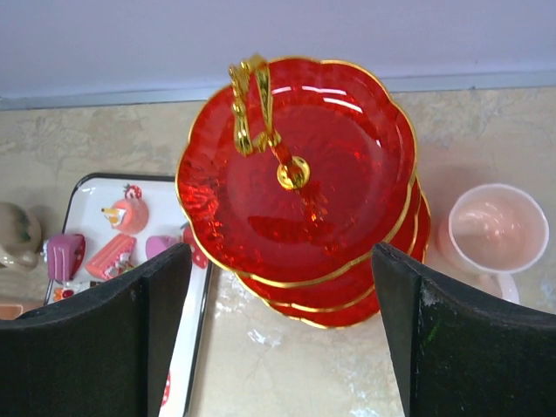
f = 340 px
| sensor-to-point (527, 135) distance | 42.0 centimetres |
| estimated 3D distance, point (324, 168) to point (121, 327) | 16.7 centimetres |
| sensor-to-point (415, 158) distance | 20.1 centimetres |
